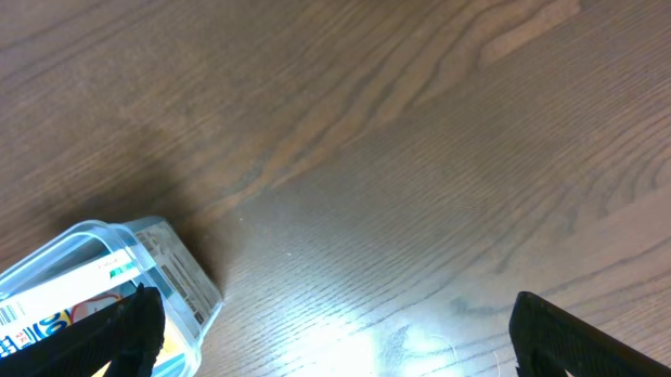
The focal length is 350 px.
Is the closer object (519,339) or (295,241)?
(519,339)

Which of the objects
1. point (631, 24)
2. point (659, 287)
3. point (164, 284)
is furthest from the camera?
point (659, 287)

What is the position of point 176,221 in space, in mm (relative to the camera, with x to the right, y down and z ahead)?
(-151, 31, 333)

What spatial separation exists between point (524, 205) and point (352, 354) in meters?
0.22

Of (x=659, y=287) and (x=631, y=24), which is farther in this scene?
(x=659, y=287)

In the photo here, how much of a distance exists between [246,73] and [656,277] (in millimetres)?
435

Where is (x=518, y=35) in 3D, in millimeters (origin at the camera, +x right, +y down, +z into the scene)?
(164, -137, 312)

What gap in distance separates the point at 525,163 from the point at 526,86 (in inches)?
2.75

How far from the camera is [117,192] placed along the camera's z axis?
330 millimetres

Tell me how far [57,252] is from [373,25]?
31.0 centimetres

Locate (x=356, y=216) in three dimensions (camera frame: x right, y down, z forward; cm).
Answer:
(1.9, 2.6, 33.1)

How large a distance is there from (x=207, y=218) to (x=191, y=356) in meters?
0.12

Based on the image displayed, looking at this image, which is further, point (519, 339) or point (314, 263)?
point (314, 263)

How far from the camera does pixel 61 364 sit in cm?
6.2

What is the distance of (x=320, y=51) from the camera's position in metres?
0.32

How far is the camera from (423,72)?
1.038 feet

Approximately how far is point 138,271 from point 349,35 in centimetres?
26.0

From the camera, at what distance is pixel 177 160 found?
0.33 meters

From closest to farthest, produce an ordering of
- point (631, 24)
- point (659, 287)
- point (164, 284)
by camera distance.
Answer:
point (164, 284) < point (631, 24) < point (659, 287)

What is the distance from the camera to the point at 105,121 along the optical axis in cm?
32.3

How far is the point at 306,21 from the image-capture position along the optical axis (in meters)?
0.31

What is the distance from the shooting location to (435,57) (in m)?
0.32

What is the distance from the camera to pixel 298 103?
320 mm
